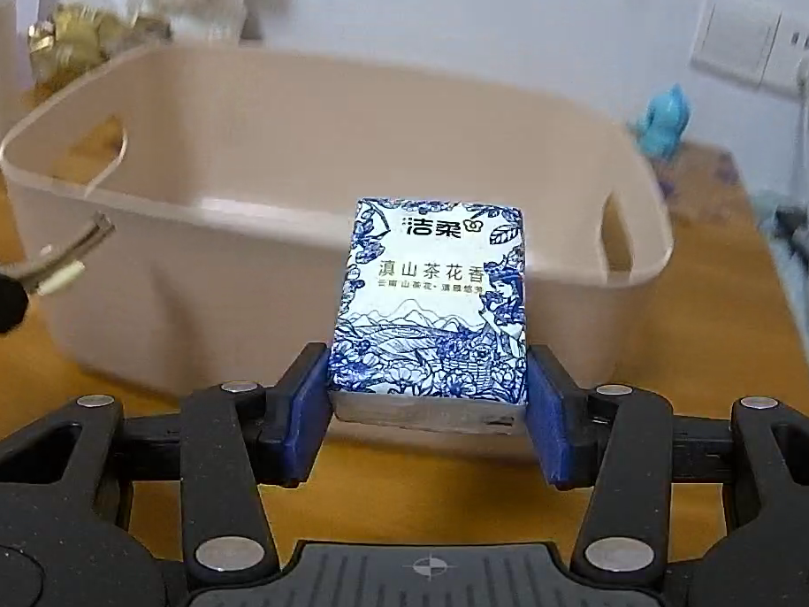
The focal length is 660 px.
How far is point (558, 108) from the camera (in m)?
0.398
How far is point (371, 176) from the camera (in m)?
0.434
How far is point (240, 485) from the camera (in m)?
0.071
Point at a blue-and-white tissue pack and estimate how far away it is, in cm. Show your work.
Pixel: (431, 324)
Edge pixels: (340, 308), (524, 321)
Apparent size = sqrt((524 - 340)^2 + (321 - 308)^2) = 184 px
True size ≈ 4.1 cm
Distance from the camera = focal length * true size / apparent size = 660 * 4.1 / 184 = 14.7 cm
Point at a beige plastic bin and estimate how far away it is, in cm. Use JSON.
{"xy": [229, 192], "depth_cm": 44.4}
